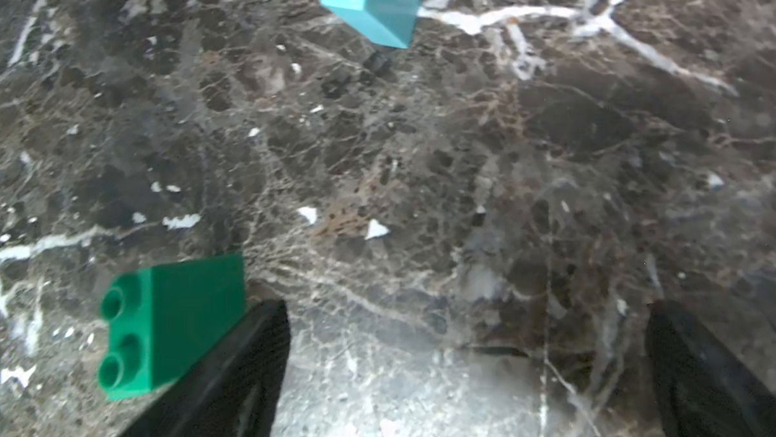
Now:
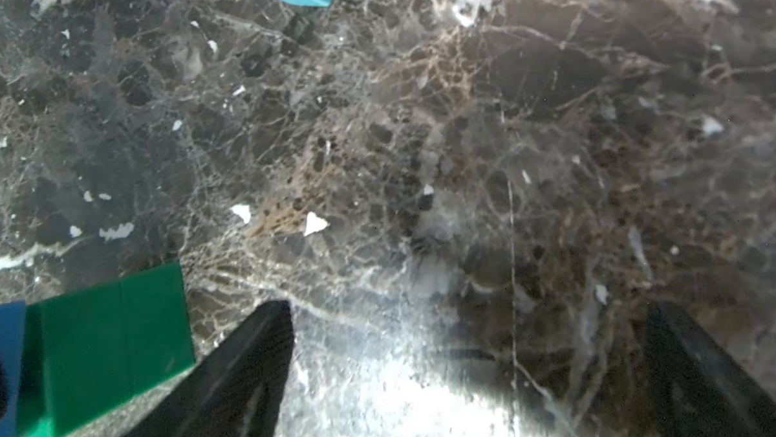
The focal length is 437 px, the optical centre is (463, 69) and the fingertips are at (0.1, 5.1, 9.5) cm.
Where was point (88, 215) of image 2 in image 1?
[154, 204]
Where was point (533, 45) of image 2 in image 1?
[578, 101]
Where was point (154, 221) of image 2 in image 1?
[221, 215]
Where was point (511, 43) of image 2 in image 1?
[560, 98]
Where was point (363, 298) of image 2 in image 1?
[415, 298]
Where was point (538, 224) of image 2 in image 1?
[572, 245]
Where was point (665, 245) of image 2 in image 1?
[674, 270]
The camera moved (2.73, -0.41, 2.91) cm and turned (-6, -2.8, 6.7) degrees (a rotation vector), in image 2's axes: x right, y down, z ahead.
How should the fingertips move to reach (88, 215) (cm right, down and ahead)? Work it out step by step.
Match in image 1: (154, 204)
Lens distortion: small
Without the rotation = (154, 204) rotated by (6, 2.8, -6.7) degrees = (207, 183)
Disparity in x = 207 − 88 = 119 px
Pixels from centre = 207 − 463 = -256 px
Depth = (focal length × move right − pixels from centre × move ahead) / disparity = (437 × 2.73 − (-256) × 2.91) / 119 = (1193.01 − (-744.96)) / 119 = 1937.97 / 119 = 16.3 cm
Right of the camera ≈ -14.0 cm
Down from the camera ≈ 5.1 cm
From the fingertips = (right, down, depth) − fingertips = (-14.0, 5.1, 16.3) − (0.1, 5.1, 9.5) = (-14.1, 0.0, 6.8) cm
Would closing now pinch that exact spot? no
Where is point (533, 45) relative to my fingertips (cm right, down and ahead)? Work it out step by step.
Match in image 1: (578, 101)
Lens distortion: small
Without the rotation = (578, 101) rotated by (6, 2.8, -6.7) degrees = (601, 40)
Disparity in x = 601 − 533 = 68 px
Pixels from centre = 601 − 463 = 138 px
Depth = (focal length × move right − pixels from centre × move ahead) / disparity = (437 × 2.73 − 138 × 2.91) / 68 = (1193.01 − 401.58) / 68 = 791.43 / 68 = 11.6 cm
Right of the camera = (x − centre x) × depth / focal length = (533 − 463) × 11.6 / 437 = 1.9 cm
Down from the camera = (y − centre y) × depth / focal length = (45 − 69) × 11.6 / 437 = -0.6 cm
From the fingertips = (right, down, depth) − fingertips = (1.9, -0.6, 11.6) − (0.1, 5.1, 9.5) = (1.8, -5.7, 2.1) cm
Would closing now pinch that exact spot? no
